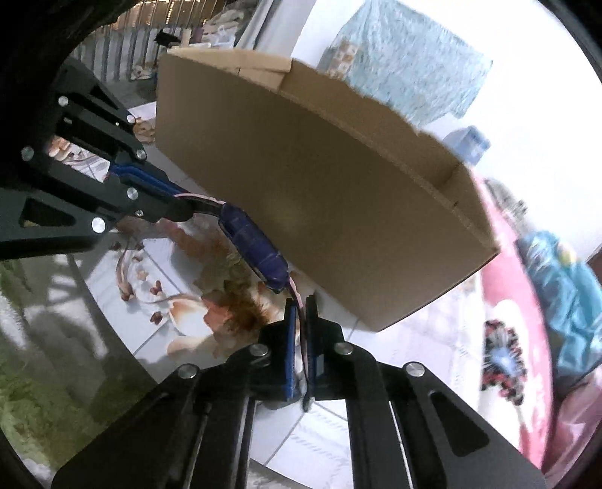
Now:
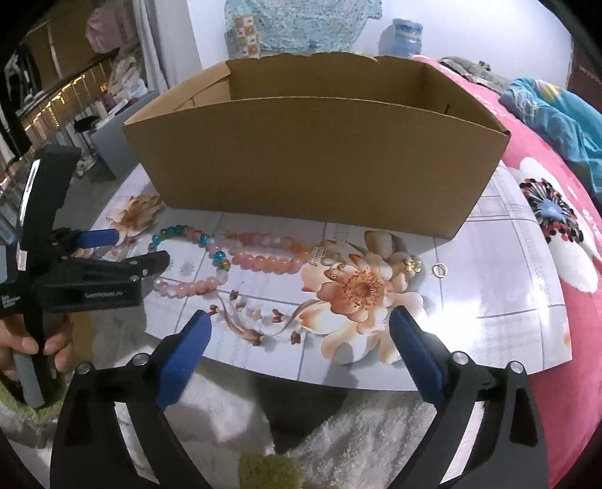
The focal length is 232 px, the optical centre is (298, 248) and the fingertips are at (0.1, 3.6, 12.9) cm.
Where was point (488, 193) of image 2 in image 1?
[445, 311]
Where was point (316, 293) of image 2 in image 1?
[202, 294]
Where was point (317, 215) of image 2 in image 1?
[261, 223]
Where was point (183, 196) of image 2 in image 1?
[168, 139]
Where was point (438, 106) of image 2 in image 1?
[448, 199]
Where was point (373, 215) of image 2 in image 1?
[311, 259]
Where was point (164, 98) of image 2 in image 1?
[215, 52]
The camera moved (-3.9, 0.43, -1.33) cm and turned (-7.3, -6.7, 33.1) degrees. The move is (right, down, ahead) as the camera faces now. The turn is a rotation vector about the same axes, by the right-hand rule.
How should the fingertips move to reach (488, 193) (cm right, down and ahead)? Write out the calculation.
Match in image 1: (445, 311)
Lens distortion: too large to triangulate
Estimated depth: about 19.0 cm
Right of the camera: about 21.5 cm
Down from the camera: about -6.2 cm
From the fingertips = (right, down, depth) - fingertips = (21.5, -6.2, 19.0) - (0.1, 3.6, 12.9) = (21.4, -9.8, 6.1) cm
Would closing now pinch that exact spot? no
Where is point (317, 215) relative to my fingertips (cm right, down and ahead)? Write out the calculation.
Match in image 1: (261, 223)
Lens distortion: small
Corrected for the turn = (261, 223) rotated by (7.3, 6.7, -33.1) degrees = (271, 212)
Disparity in x = 271 - 317 = -46 px
Pixels from centre = 271 - 298 = -27 px
Depth = (focal length * move right - pixels from centre * move ahead) / disparity = (232 * (-3.9) - (-27) * (-1.33)) / (-46) = (-904.8 - 35.91) / (-46) = -940.71 / (-46) = 20.5 cm
Right of the camera = (x - centre x) * depth / focal length = (317 - 298) * 20.5 / 232 = 1.7 cm
Down from the camera = (y - centre y) * depth / focal length = (215 - 248) * 20.5 / 232 = -2.9 cm
From the fingertips = (right, down, depth) - fingertips = (1.7, -2.9, 20.5) - (0.1, 3.6, 12.9) = (1.6, -6.5, 7.6) cm
Would closing now pinch that exact spot? no
